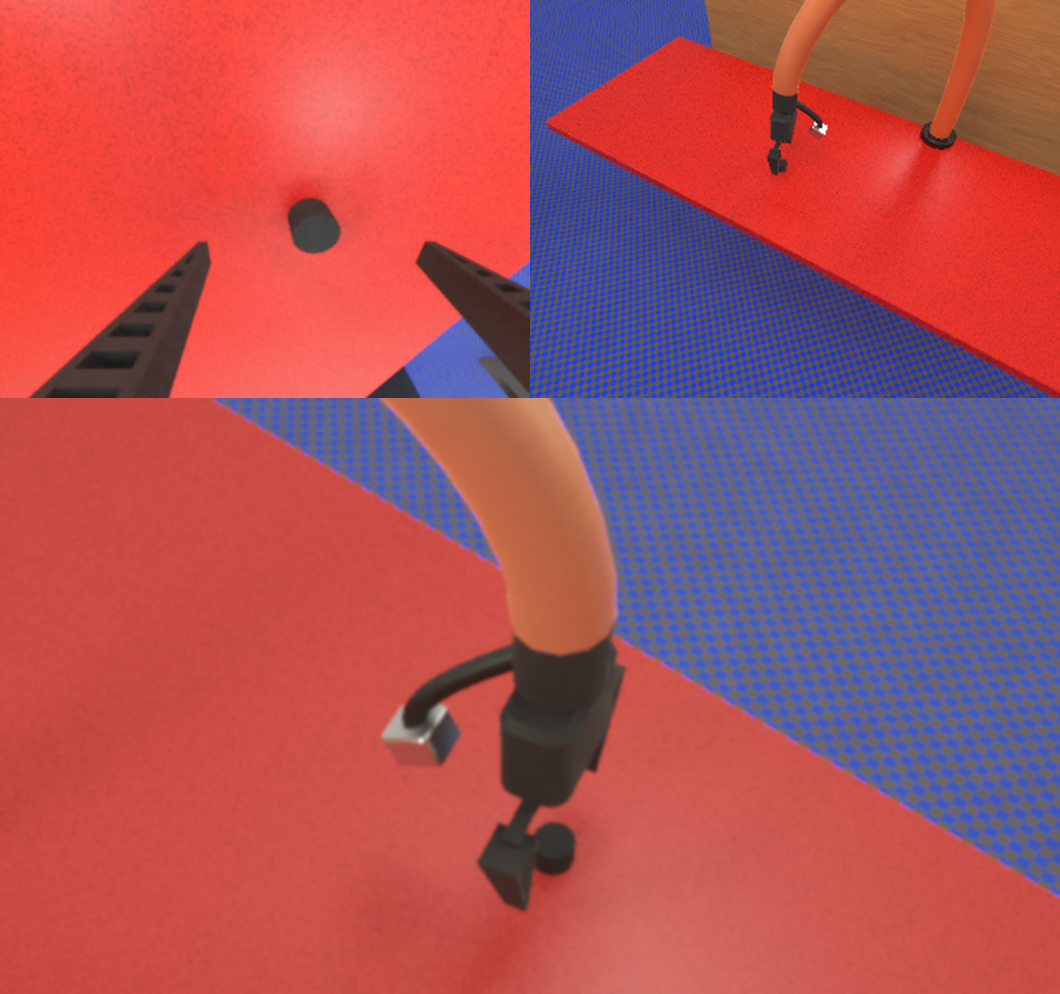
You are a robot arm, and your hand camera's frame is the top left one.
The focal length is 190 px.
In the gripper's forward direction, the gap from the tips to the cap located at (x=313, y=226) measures 1.3 centimetres.
